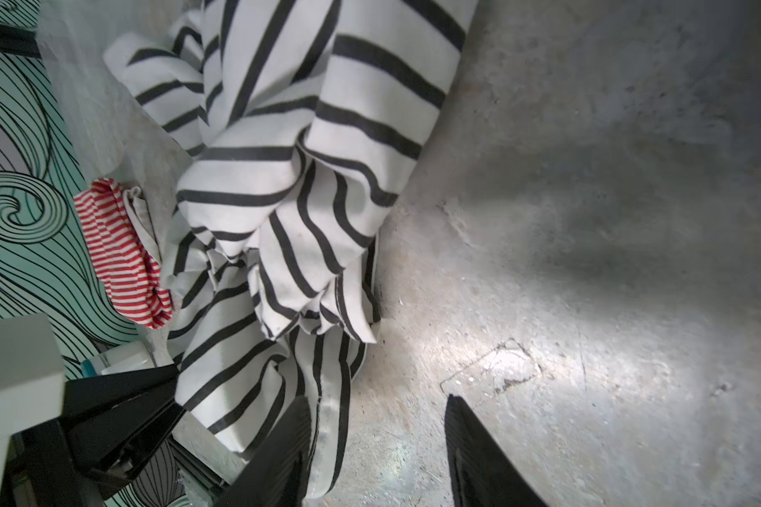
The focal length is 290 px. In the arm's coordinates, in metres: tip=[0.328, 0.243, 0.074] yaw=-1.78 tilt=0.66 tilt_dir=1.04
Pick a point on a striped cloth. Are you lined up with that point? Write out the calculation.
Striped cloth: at (126, 270)
Where the gripper would land if lowered straight down: (449, 323)
Gap right in the picture: about -0.429 m
Gap up in the picture: about -0.051 m (as if seen from straight overhead; perspective puts the point's pixel above the landing spot)
Picture right, in the arm's axes = (cos(yaw), sin(yaw)) = (cos(-1.78), sin(-1.78)) = (-0.208, -0.978)
Picture up, in the arm's axes = (-sin(yaw), cos(yaw)) = (0.978, -0.208)
Move = gap right * picture right + gap up * picture up = -0.429 * (-0.208, -0.978) + (-0.051) * (0.978, -0.208) = (0.039, 0.430) m
New position = tip + move = (0.328, 0.243) + (0.039, 0.430) = (0.367, 0.673) m
Length of the move = sqrt(0.039^2 + 0.430^2) = 0.432 m
Lined up (within 0.02 m)? 0.432 >= 0.02, so no
